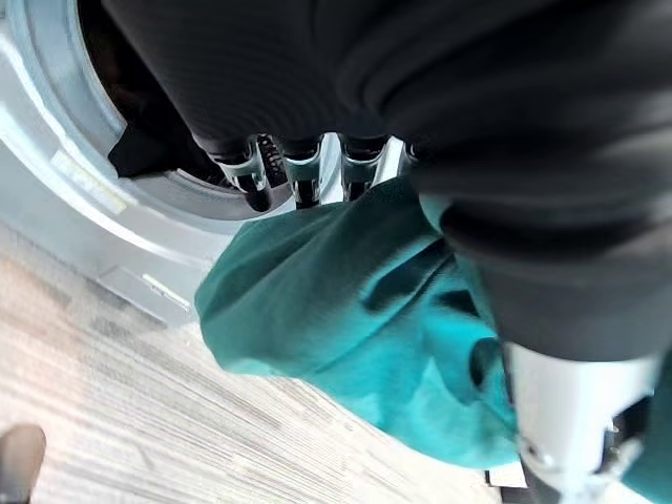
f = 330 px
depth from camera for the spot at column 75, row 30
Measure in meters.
Close to 0.316m.
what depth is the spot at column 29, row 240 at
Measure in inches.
It's about 19.3in away.
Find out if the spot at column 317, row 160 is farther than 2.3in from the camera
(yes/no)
Yes.
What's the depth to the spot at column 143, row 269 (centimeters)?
Somewhere near 48.7cm.
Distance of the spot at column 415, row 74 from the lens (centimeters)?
Estimated at 5.7cm.
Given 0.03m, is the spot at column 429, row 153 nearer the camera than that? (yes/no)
No.
